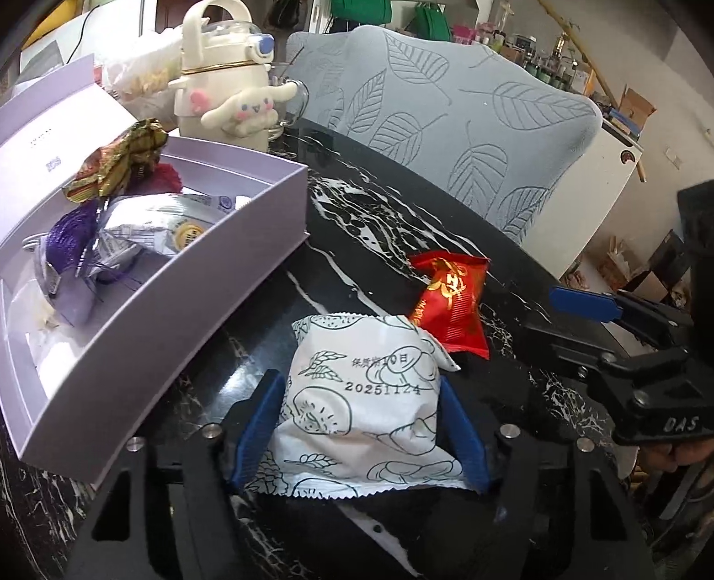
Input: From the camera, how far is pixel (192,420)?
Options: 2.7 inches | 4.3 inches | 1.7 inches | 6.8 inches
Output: 4.3 inches
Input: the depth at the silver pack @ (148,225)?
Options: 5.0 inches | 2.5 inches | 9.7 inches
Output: 5.0 inches
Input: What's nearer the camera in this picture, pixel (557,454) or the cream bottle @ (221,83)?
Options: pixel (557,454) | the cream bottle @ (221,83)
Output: pixel (557,454)
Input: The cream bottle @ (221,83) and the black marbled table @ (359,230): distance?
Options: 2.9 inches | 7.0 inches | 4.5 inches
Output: 7.0 inches
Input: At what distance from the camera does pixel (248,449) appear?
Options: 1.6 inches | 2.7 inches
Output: 2.7 inches
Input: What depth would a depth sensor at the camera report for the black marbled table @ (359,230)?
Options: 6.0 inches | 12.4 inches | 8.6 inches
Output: 8.6 inches
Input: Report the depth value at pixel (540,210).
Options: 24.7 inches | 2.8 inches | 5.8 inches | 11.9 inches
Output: 11.9 inches
